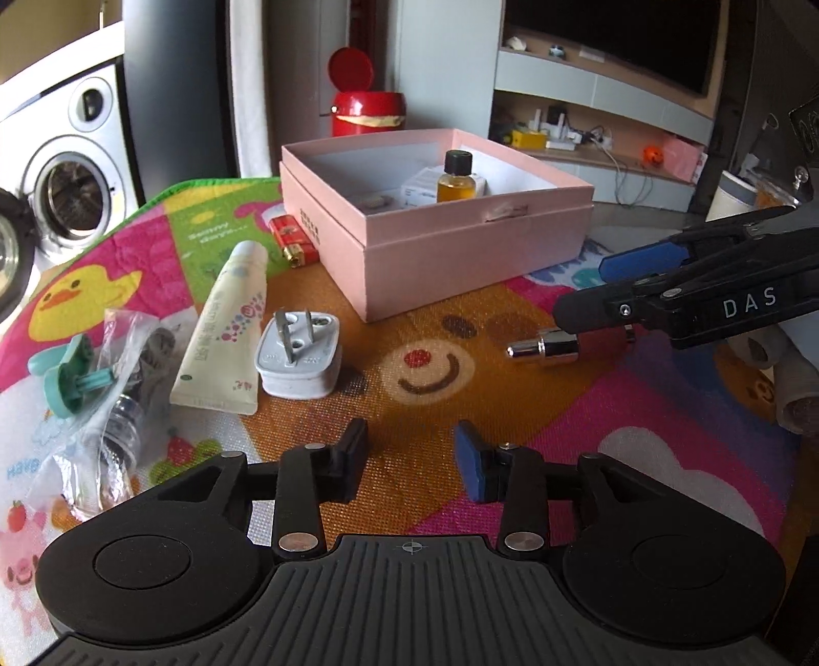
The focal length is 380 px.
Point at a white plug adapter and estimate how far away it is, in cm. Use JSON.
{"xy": [300, 353], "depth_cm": 17.7}
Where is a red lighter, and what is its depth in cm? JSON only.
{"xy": [293, 239], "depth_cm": 29.0}
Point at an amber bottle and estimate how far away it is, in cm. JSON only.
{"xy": [455, 179], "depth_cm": 26.3}
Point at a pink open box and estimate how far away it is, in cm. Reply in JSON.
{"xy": [475, 255], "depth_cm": 24.2}
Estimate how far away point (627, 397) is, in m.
0.196
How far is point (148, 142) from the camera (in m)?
0.880
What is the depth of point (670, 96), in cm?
169.3
